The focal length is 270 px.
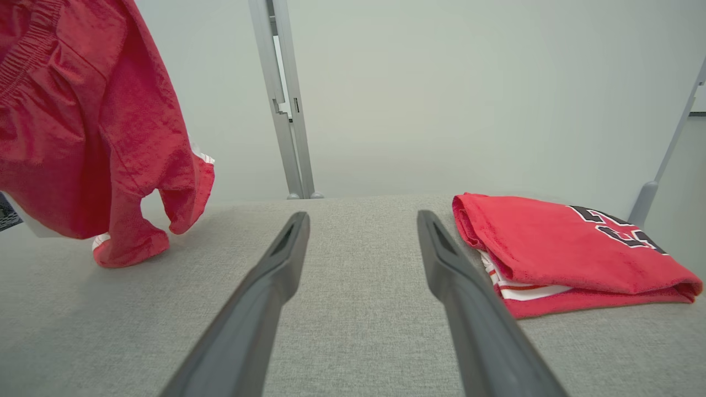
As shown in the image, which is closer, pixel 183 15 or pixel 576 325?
pixel 576 325

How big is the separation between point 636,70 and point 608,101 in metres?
0.08

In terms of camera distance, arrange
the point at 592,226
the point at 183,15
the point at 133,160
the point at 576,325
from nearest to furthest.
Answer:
the point at 576,325
the point at 133,160
the point at 592,226
the point at 183,15

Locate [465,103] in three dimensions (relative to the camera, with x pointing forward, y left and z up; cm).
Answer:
(65.8, -27.2, 22.7)

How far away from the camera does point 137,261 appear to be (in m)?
0.33

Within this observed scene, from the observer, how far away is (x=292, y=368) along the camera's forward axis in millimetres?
210

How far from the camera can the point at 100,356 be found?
225 mm

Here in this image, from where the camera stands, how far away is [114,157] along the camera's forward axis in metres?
0.25

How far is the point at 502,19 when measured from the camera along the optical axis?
0.57m

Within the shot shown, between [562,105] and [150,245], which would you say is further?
[562,105]

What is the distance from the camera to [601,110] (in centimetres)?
63.9

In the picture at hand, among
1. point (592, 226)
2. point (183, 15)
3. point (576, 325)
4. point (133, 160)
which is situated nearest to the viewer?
point (576, 325)

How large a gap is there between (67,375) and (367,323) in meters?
0.26

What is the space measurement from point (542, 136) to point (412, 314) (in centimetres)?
66.1

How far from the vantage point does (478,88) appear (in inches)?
25.20

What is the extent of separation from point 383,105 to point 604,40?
1.657 ft

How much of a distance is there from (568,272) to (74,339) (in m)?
0.46

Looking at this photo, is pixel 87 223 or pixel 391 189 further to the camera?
pixel 391 189

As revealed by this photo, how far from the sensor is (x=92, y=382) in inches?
8.13

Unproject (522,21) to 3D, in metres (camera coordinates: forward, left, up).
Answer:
(0.570, -0.363, 0.379)

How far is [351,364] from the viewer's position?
8.29 inches

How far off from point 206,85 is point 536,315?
79.4 centimetres

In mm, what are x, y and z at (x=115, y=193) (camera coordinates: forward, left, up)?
(264, 237, 4)
